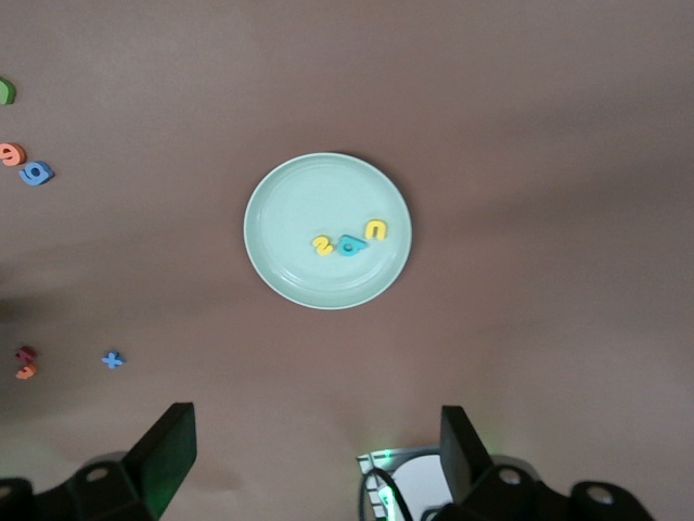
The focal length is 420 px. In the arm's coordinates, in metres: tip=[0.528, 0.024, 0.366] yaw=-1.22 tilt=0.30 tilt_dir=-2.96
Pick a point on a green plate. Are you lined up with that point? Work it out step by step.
Green plate: at (304, 207)
Spot straight below the gripper: (352, 190)
Error right in the image ≈ -0.058 m
Error up in the image ≈ -0.021 m
Image right, in the arm's axes = (cos(yaw), sin(yaw)) = (cos(-1.22), sin(-1.22)) = (0.344, -0.939)
Image up, in the arm's axes = (-sin(yaw), cos(yaw)) = (0.939, 0.344)
Move = error right × image right + error up × image up = -0.058 × (0.344, -0.939) + (-0.021) × (0.939, 0.344) = (-0.040, 0.047) m
New position = tip + move = (0.528, 0.024) + (-0.040, 0.047) = (0.488, 0.071) m
Length of the move = √((-0.040)² + 0.047²) = 0.062 m
Lined up (within 0.02 m)? 0.062 ≥ 0.02, so no
